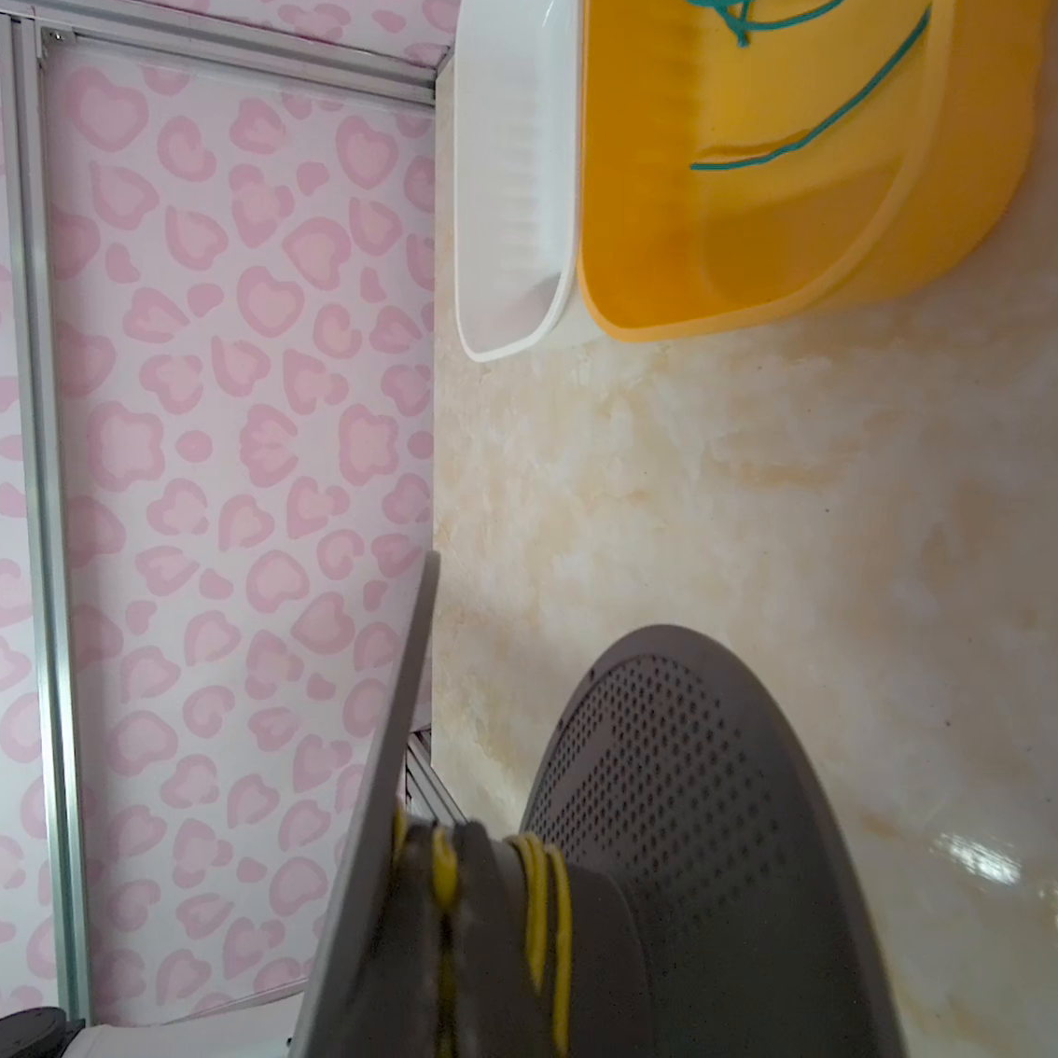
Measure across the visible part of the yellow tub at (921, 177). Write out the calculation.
True size ≈ 16.5 cm
Opposite edges: (584, 139), (1030, 139)
Size in pixels = 1030 − 584 = 446 px
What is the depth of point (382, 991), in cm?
6.4
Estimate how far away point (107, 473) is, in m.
0.663
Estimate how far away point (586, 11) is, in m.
0.287
